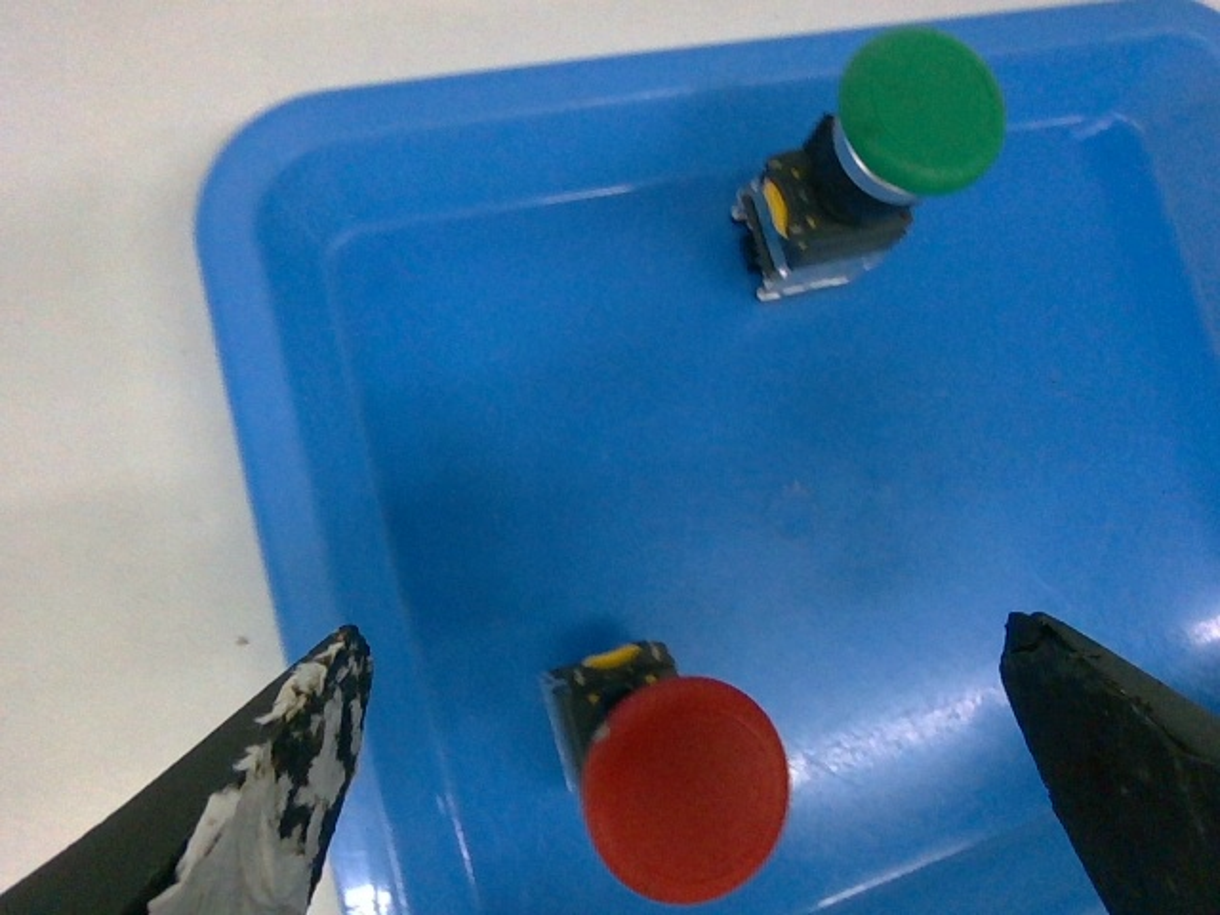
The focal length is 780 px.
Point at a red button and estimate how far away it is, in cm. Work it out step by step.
Location: (685, 786)
Opposite edges: (582, 791), (792, 791)
Size in the image = 792 − 582 = 210 px
Physical size ≈ 3.8 cm
Depth = focal length × physical size ÷ size in the image = 780 × 3.8 ÷ 210 = 14.1 cm
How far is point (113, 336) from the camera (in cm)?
19.8
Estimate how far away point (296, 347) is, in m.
0.18
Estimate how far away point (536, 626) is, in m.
0.21
